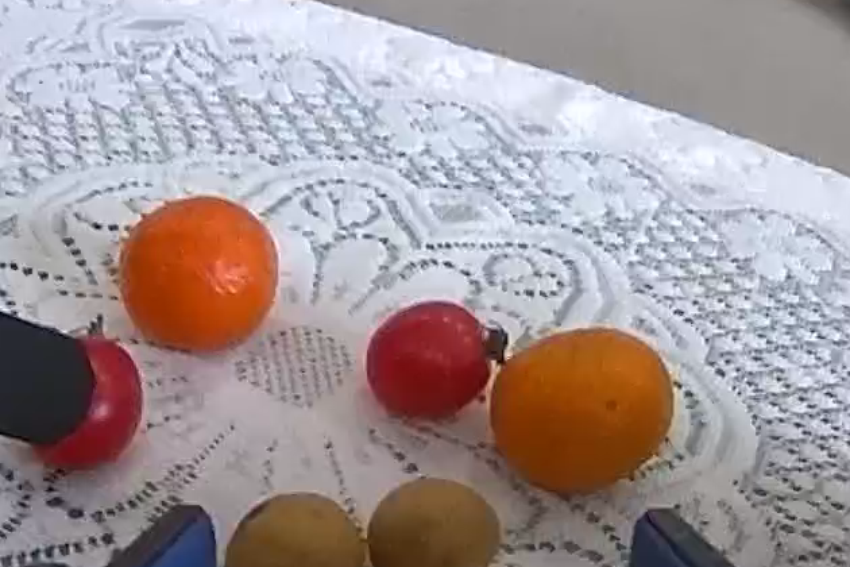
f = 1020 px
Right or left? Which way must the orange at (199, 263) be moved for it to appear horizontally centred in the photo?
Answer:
Right.
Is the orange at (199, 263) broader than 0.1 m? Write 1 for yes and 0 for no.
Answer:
0
